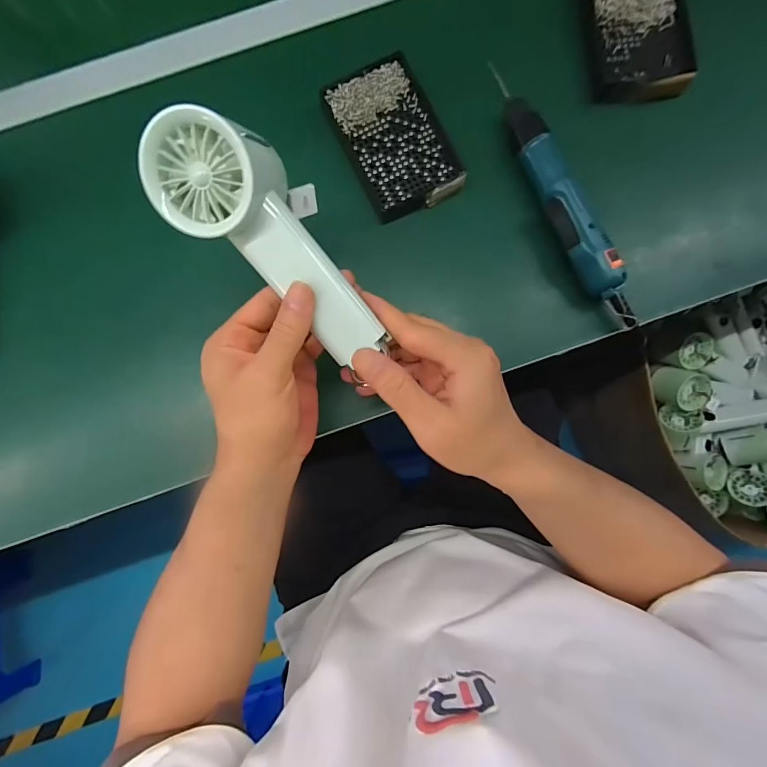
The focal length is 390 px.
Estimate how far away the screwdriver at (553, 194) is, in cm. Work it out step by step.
Edge pixels: (494, 67), (623, 323)
Physical span parallel to the image plane ≈ 26.6 cm
Apparent span = √((623 − 494)² + (323 − 67)²) = 287 px
Depth = focal length × physical span / apparent span = 390 × 26.6 / 287 = 36.1 cm
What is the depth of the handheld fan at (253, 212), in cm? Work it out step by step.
Edge pixels: (141, 134), (391, 341)
Physical span parallel to the image plane ≈ 19.8 cm
Apparent span = √((391 − 141)² + (341 − 134)²) = 325 px
Depth = focal length × physical span / apparent span = 390 × 19.8 / 325 = 23.8 cm
